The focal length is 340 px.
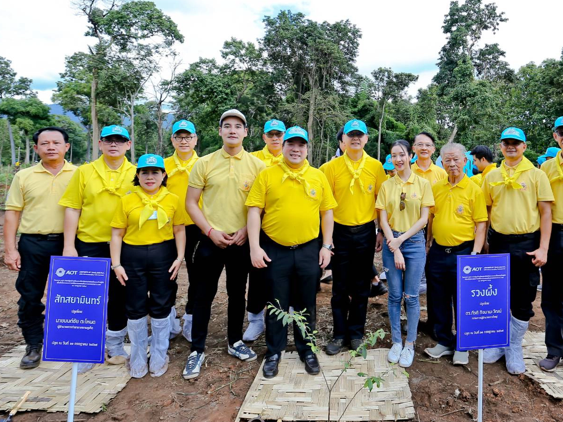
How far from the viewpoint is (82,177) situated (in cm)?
325

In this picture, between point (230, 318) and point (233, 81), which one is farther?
point (233, 81)

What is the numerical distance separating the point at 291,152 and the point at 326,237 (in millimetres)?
863

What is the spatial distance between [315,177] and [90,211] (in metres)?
2.09

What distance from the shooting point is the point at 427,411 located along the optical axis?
274cm

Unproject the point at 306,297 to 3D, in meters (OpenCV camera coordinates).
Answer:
(0.25, 0.81, 3.18)

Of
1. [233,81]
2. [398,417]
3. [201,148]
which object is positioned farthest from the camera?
[201,148]

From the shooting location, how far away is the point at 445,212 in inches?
128

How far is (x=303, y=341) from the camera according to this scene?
11.1 feet

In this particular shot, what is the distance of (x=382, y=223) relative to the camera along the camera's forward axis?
10.8 ft

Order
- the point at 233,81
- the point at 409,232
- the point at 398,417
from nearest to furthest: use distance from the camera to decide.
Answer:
the point at 398,417
the point at 409,232
the point at 233,81

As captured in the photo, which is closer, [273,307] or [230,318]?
[273,307]

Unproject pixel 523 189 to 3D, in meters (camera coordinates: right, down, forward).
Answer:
(2.25, -0.20, 3.01)

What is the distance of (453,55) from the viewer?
94.5ft

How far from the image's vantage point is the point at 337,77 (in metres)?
30.1

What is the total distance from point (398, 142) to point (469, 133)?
2288 cm

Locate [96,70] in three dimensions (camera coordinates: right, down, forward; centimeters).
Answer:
(-1242, -953, 2347)

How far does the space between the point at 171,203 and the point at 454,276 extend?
9.37 feet

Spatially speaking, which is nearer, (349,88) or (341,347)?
(341,347)

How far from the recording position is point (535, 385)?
2972mm

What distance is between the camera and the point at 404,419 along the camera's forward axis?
2.64 meters

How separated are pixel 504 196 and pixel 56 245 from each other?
171 inches

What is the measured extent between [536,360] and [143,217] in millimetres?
4063
